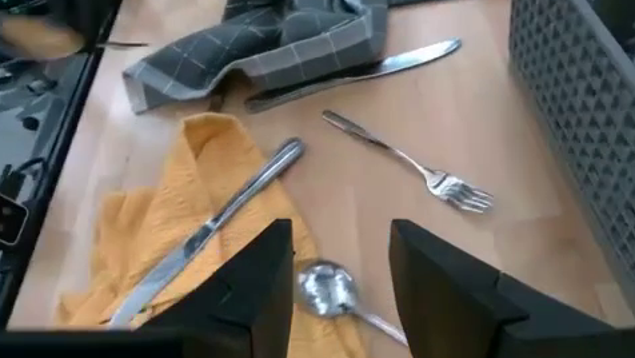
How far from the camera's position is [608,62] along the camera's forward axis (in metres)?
0.210

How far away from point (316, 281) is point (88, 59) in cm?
47.5

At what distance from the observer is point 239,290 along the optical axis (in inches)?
2.68

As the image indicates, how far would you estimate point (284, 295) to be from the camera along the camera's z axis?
8.8 centimetres

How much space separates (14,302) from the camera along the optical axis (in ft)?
1.316

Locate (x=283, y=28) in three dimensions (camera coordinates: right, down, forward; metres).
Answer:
(-0.034, -0.148, 0.422)

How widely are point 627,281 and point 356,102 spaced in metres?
0.243

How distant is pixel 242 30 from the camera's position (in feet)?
1.501

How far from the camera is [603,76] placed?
21.9 cm

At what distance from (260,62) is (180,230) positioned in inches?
6.95

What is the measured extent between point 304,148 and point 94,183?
9.28 inches

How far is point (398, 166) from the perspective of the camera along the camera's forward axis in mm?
358

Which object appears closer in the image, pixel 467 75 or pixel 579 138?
pixel 579 138

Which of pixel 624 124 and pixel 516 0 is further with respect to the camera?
pixel 516 0

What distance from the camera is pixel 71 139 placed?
1.661 ft

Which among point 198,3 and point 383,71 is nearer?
point 383,71

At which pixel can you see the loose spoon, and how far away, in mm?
[331, 287], 307 mm

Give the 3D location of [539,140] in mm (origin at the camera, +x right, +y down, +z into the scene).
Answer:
(168, -29, 333)
